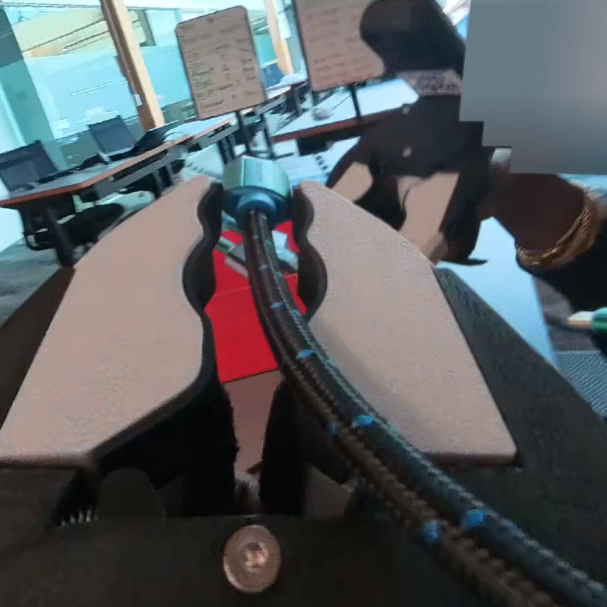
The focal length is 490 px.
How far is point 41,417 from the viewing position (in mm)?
68

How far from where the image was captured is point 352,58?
145.5 cm

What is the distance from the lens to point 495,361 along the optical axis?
0.265 feet

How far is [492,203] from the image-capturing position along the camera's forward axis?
32.2 cm

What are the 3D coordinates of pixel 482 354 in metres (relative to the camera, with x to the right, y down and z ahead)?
(0.027, 0.007, 0.081)

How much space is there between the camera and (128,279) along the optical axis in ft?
0.291

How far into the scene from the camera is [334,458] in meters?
0.076

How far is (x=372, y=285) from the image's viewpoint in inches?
3.61

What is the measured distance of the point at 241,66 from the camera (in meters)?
1.512

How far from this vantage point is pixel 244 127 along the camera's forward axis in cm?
193.5
